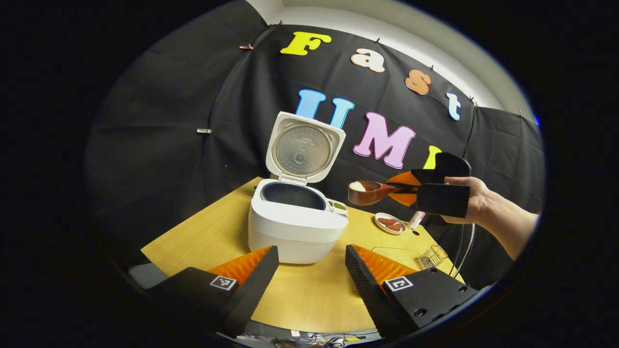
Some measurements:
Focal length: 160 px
> Distance between the surface at (343, 153) and the white rice cooker at (294, 226) please
A rough figure will do.
67 cm
> Can you tell if the wooden table at (208, 237) is more than 50 cm away from the camera?
No
> Are the camera and the white rice cooker at (294, 226) separated by more than 10 cm?
Yes
> How much further away from here is the surface at (302, 70) than the surface at (264, 277)? A rough figure will do.
62 cm
> For this image, determine the depth of the surface at (390, 176). A rough figure will do.
88 cm
> How far back from the lens is the surface at (189, 172)? A rough figure will do.
72 cm
